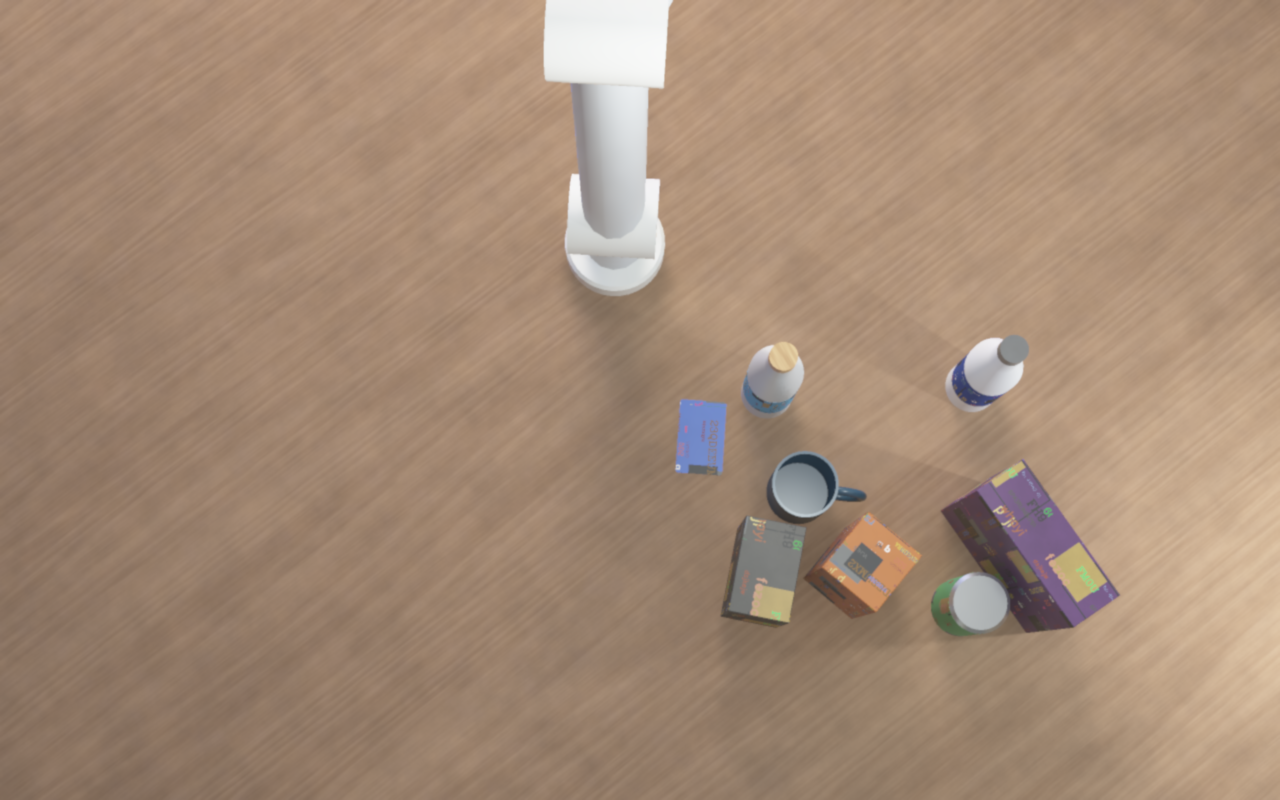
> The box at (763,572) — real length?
about 0.11 m
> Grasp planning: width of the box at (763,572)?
about 0.07 m
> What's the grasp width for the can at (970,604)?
about 0.06 m
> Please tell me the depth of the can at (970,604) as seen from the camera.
about 1.82 m
